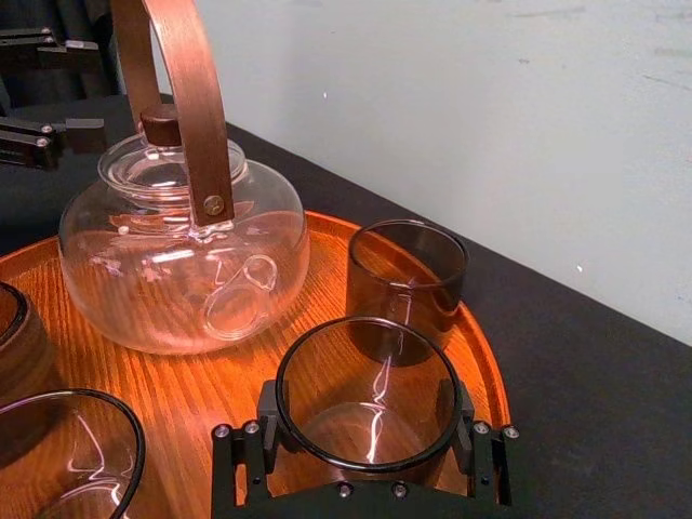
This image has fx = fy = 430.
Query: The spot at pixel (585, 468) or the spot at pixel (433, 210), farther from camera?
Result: the spot at pixel (433, 210)
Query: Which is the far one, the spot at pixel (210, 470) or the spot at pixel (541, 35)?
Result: the spot at pixel (541, 35)
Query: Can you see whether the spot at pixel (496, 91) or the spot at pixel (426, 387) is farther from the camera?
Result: the spot at pixel (496, 91)
